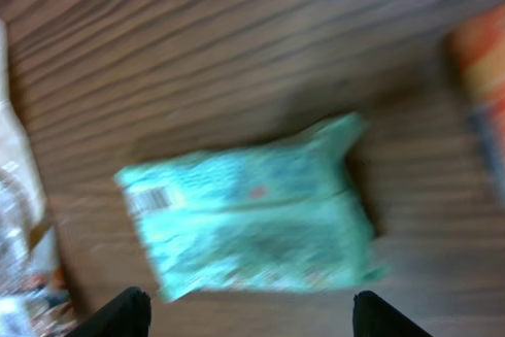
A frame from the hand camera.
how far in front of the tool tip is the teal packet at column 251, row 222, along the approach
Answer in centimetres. Roughly 5.5 centimetres.
